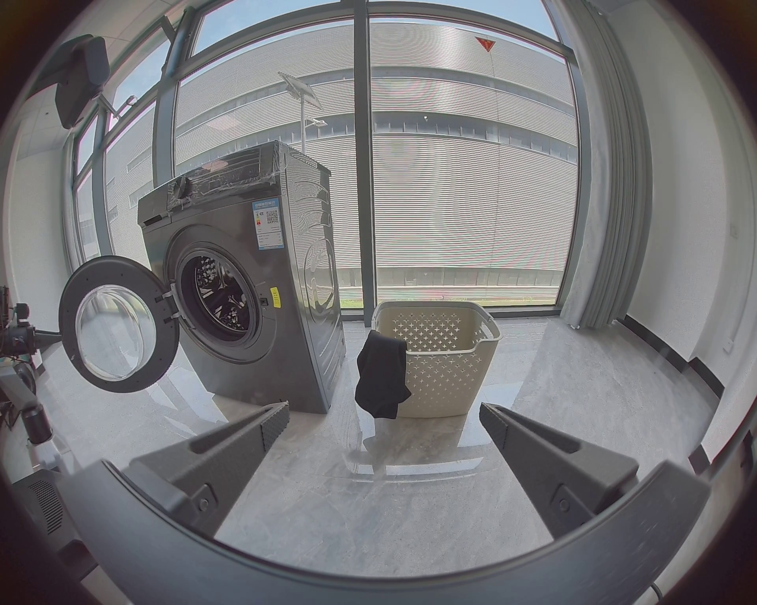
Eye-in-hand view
<question>Is the black cloth more than 62 mm wide, edge to edge?</question>
<answer>yes</answer>
<question>Can you tell me whether the laundry basket or the black cloth is closer to the camera?</question>
<answer>the black cloth</answer>
